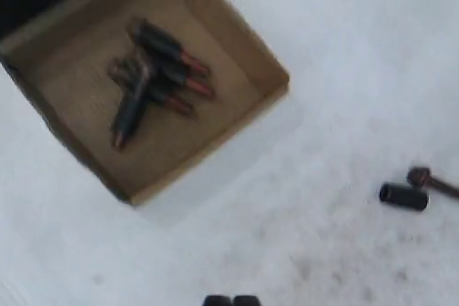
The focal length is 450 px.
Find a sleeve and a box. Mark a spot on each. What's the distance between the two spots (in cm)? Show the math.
Sleeve: at (403, 195), depth ≈ 37.2 cm
Box: at (68, 101), depth ≈ 36.0 cm
Offset in the image plane ≈ 28.1 cm
Depth offset = 37.2 - 36.0 = 1.2 cm
Distance = √(offset in the image plane² + depth offset²) = √(28.1² + 1.2²) = 28.1 cm
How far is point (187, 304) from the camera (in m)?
0.345
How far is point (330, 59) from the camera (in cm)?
40.1
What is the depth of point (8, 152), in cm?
34.6
